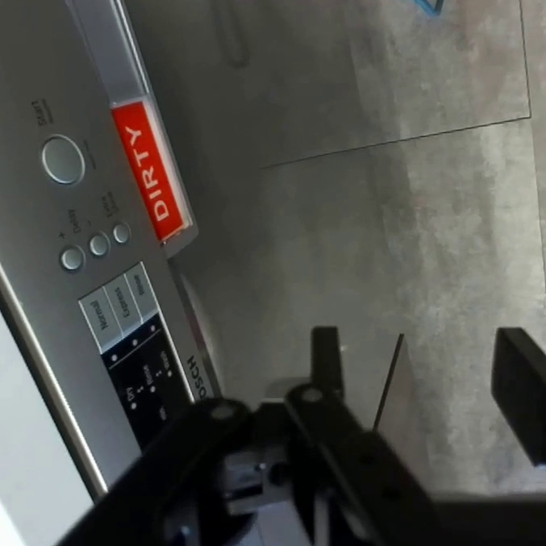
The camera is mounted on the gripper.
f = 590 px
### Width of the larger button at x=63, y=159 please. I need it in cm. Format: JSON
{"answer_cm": 1.9}

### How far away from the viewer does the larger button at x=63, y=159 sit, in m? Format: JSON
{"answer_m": 0.265}

